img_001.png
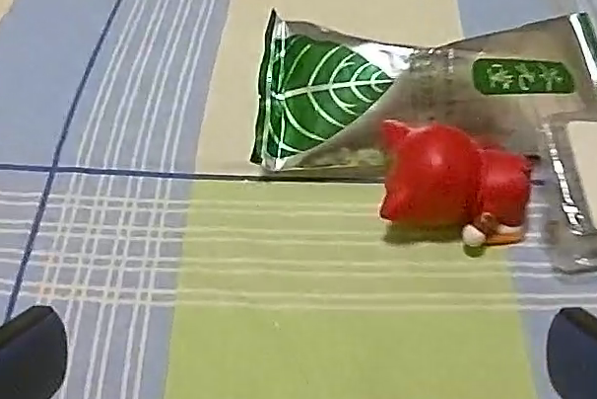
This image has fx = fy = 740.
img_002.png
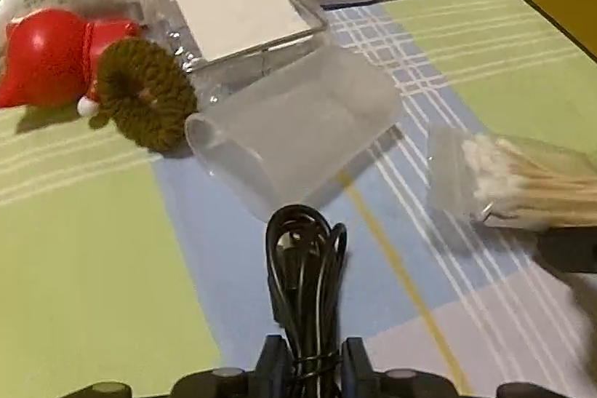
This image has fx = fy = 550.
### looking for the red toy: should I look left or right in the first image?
right

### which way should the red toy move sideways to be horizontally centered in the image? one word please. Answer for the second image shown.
right

